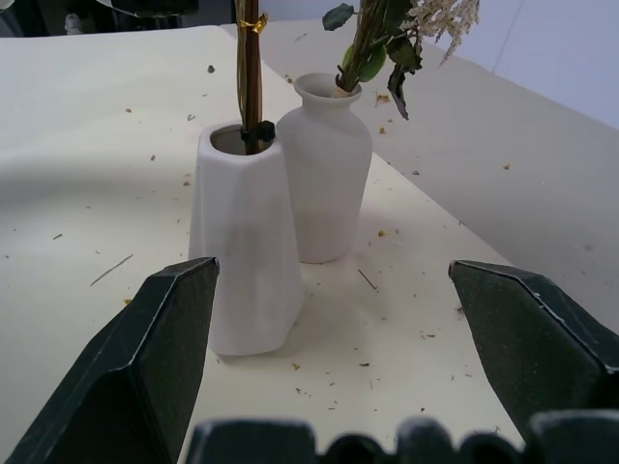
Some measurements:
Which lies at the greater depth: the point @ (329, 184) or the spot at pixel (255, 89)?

The point @ (329, 184)

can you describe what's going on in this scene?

two white vases holding dried plant stems stand close together on a pale surface, with dark gripper jaws on either side of the view. little bits of dry plant debris are scattered all around them.

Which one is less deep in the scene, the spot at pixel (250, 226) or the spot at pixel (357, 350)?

The spot at pixel (250, 226)

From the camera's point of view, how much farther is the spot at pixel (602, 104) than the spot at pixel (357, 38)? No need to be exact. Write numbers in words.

Twelve inches

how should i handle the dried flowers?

gently, since they may crumble

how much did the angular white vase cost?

can't tell from the photo

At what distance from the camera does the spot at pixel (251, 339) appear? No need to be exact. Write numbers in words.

Nine inches

